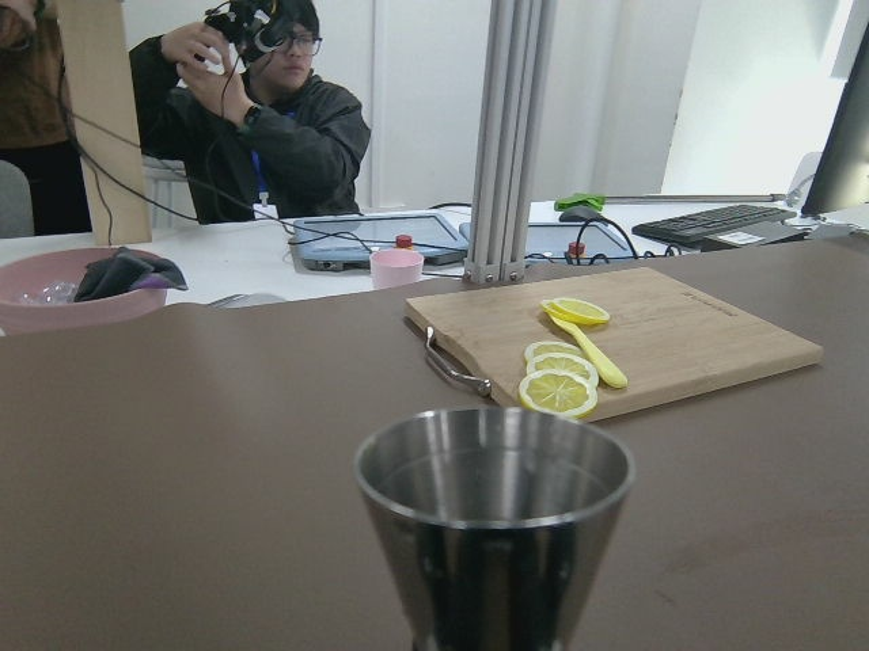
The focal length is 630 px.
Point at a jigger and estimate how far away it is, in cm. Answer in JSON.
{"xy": [493, 502], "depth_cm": 13.1}
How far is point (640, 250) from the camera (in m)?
1.25
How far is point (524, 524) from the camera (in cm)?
9.8
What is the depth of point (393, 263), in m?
0.89
